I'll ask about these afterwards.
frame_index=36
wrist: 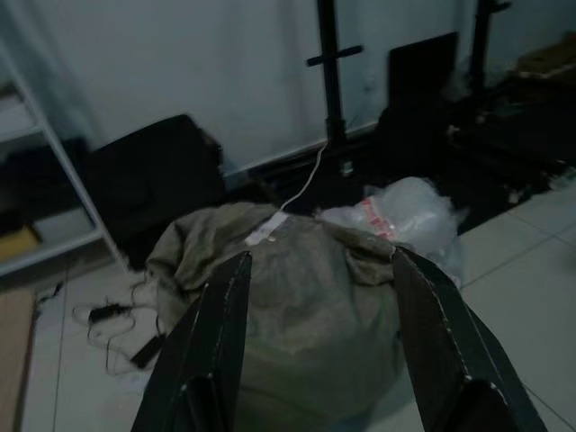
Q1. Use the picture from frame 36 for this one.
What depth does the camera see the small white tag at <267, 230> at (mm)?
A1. Approximately 767 millimeters.

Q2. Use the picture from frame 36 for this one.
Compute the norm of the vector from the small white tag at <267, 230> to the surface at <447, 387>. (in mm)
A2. Approximately 699 millimeters.

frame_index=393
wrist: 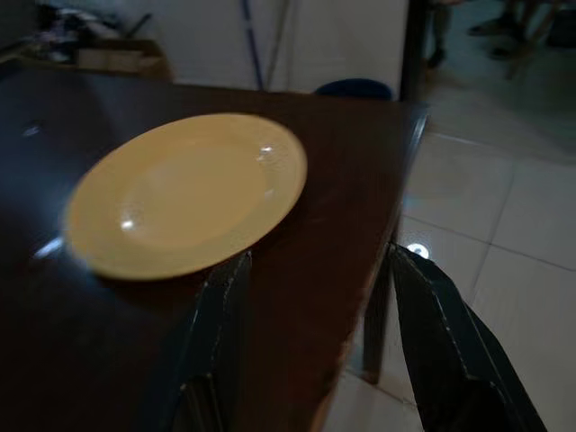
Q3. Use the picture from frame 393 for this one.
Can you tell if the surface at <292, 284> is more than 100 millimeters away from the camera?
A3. yes

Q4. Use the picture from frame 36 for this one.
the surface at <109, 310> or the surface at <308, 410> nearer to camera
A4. I'd say the surface at <308, 410>.

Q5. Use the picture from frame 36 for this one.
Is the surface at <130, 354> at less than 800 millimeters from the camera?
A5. no

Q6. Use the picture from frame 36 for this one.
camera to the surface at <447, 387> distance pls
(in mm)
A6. About 72 millimeters.

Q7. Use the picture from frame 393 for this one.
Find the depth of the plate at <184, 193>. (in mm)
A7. Roughly 354 millimeters.

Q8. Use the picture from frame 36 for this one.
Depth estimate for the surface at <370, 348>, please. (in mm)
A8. 712 millimeters, roughly.

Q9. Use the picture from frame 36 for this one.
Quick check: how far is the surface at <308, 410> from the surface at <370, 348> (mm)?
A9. 166 millimeters

